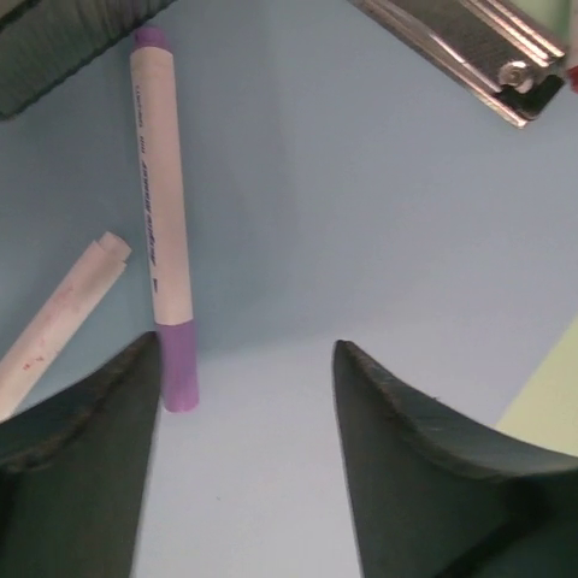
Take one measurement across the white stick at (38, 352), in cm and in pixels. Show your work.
Physical span: about 1.3 cm
Edge pixels: (18, 337), (51, 363)
Span in pixels = sqrt((51 - 18)^2 + (363 - 337)^2) = 42 px
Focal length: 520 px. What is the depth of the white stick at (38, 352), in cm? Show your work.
Distance = focal length * physical span / span in pixels = 520 * 1.3 / 42 = 16.1 cm
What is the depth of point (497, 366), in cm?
19.5
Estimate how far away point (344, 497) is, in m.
0.195
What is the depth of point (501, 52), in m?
0.171
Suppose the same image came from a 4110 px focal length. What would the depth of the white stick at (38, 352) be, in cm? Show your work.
Distance = focal length * physical span / span in pixels = 4110 * 1.3 / 42 = 127.2 cm
